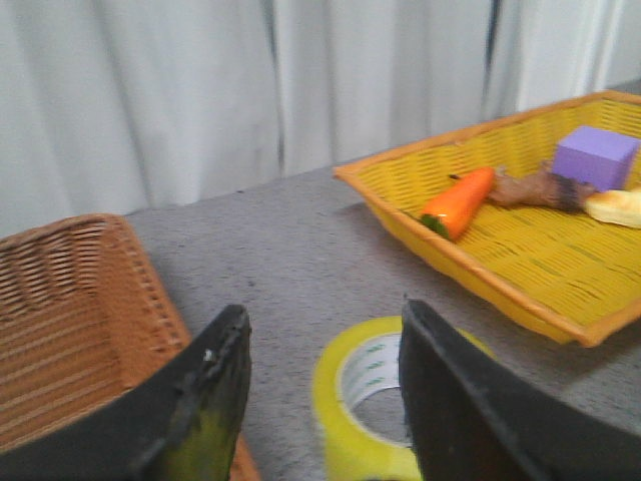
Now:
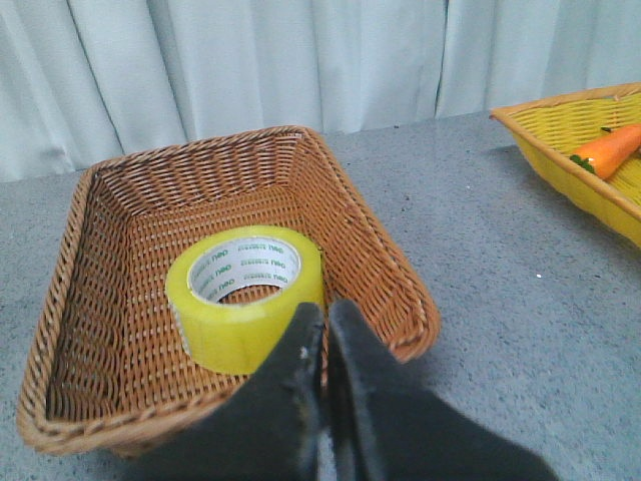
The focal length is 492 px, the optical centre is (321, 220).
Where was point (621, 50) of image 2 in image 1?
[458, 90]
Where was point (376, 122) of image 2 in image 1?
[215, 189]
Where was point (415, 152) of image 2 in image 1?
[261, 221]
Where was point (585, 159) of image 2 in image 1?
[436, 217]
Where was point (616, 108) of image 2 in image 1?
[460, 154]
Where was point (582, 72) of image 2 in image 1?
[425, 115]
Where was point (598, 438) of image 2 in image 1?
out of view
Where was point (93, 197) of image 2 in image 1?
out of view
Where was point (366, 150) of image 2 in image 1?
[204, 225]
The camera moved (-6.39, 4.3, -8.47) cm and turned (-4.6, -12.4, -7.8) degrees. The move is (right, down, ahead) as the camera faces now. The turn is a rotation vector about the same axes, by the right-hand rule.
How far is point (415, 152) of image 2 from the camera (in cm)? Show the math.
In image 1: (261, 221)
Lens distortion: small
Without the rotation = (261, 221) rotated by (4.6, 12.4, 7.8) degrees = (371, 181)
Disparity in x = 371 - 415 = -44 px
Pixels from centre = 371 - 321 = 50 px
Depth = (focal length * move right - pixels from centre * move ahead) / disparity = (492 * (-6.39) - 50 * (-8.47)) / (-44) = (-3143.88 - (-423.5)) / (-44) = -2720.38 / (-44) = 61.8 cm
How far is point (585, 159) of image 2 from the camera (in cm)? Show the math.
In image 1: (436, 217)
Lens distortion: small
Without the rotation = (436, 217) rotated by (4.6, 12.4, 7.8) degrees = (559, 200)
Disparity in y = 200 - 159 = 41 px
Pixels from centre = 200 - 220 = -20 px
Depth = (focal length * move down - pixels from centre * move ahead) / disparity = (492 * 4.3 - (-20) * (-8.47)) / 41 = (2115.6 - 169.4) / 41 = 1946.2 / 41 = 47.5 cm
